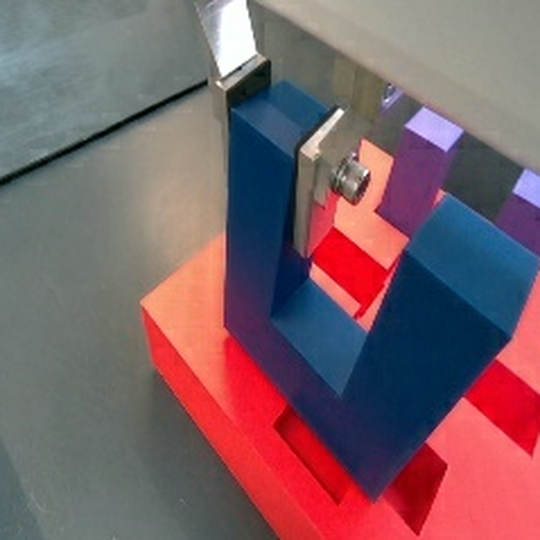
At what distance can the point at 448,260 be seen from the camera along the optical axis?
10.1 centimetres

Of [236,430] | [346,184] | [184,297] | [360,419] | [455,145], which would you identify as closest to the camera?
[346,184]

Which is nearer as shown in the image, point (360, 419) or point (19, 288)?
point (360, 419)

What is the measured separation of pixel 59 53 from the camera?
360mm

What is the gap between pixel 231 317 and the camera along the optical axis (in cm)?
18.4

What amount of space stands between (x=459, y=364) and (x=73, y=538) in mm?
204

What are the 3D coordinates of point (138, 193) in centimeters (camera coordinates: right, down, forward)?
(-12.8, -5.6, 34.0)

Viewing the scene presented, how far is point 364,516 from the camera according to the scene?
15.9 centimetres

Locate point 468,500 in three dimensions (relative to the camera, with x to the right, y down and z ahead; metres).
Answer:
(0.094, 0.082, 0.167)

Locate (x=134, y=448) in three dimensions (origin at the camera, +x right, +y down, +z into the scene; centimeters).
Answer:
(-8.4, 8.4, 21.5)

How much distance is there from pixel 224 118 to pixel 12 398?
206 millimetres

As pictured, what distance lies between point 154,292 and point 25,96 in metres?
0.255

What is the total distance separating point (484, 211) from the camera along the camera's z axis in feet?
1.145

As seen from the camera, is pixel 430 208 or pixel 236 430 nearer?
pixel 236 430

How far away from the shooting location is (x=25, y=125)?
1.102 ft

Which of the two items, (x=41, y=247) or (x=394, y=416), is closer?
(x=394, y=416)

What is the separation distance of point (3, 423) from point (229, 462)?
0.144 m

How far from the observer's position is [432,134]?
23.3 centimetres

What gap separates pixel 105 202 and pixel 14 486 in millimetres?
194

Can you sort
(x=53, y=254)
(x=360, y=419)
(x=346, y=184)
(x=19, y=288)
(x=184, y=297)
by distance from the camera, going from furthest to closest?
(x=53, y=254) > (x=19, y=288) > (x=184, y=297) > (x=360, y=419) > (x=346, y=184)

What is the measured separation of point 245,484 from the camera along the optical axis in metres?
0.203

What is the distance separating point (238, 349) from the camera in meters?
0.197

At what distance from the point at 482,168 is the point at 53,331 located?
15.38 inches
